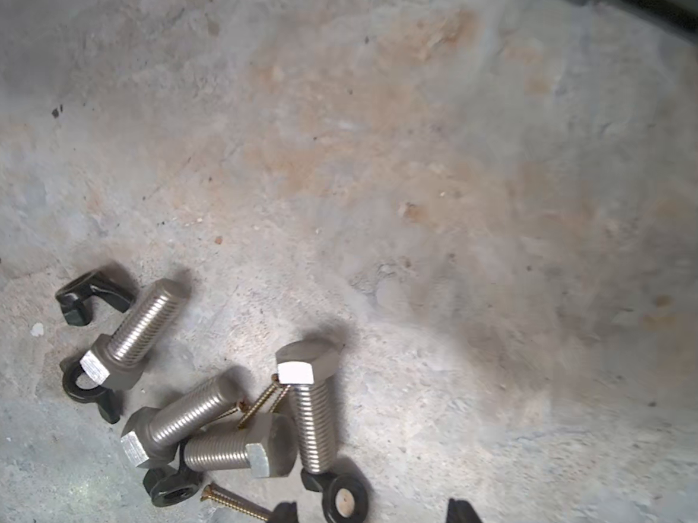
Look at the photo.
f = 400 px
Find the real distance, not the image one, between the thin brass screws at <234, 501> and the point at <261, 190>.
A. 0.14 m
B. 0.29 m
A
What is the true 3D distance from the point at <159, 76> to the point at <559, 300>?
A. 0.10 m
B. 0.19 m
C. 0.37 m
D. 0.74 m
B
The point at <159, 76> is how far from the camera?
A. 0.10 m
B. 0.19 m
B
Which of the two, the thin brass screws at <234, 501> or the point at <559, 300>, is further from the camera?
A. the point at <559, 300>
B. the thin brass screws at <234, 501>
B
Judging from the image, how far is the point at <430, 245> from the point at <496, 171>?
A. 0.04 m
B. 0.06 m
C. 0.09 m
A
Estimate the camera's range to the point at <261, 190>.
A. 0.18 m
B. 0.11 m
A
